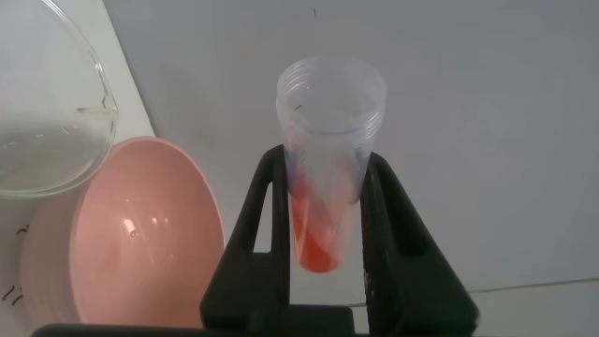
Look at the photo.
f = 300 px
### From the camera, how far is the surface at x=109, y=285? No need to be exact.
Roughly 21cm

### Camera-to-surface at x=300, y=52 range? No need to be exact.
Roughly 28cm

### What's the depth to the surface at x=430, y=178? No need to be exact.
Roughly 30cm

### is the surface at x=582, y=42 nearer to camera compared to the surface at x=545, y=296
(yes/no)
Yes

